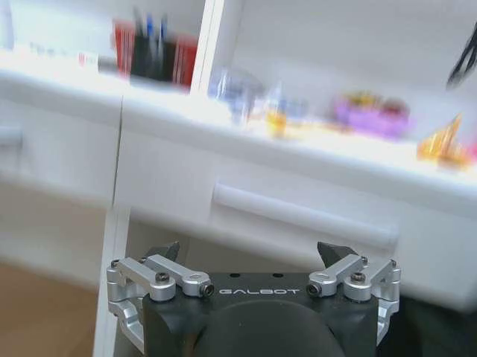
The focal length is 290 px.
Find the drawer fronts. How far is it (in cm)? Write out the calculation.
Pixel: (313, 216)
Edge pixels: (118, 166), (470, 267)
Apparent span = sqrt((470 - 118)^2 + (267 - 166)^2) = 366 px
Actual span: about 44.3 cm
Distance = focal length * actual span / apparent span = 290 * 44.3 / 366 = 35.1 cm
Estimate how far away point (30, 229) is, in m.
1.064
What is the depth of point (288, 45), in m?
0.733
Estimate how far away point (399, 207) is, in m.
0.333
